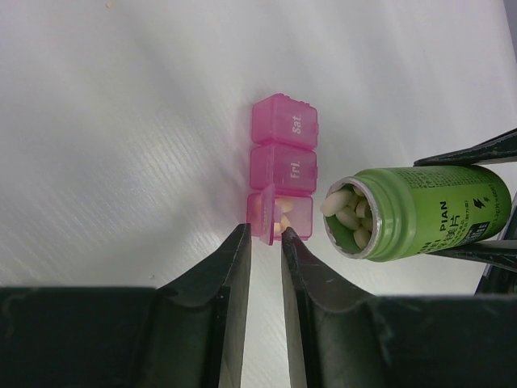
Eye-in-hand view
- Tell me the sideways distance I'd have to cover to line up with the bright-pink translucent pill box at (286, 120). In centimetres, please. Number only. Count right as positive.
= +1.2
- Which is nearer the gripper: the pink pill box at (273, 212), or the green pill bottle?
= pink pill box
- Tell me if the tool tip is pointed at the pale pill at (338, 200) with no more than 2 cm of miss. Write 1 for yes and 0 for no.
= 0
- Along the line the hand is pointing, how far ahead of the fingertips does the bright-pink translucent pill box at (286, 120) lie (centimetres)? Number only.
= 7.1
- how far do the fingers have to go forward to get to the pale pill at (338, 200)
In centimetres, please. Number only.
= 2.1
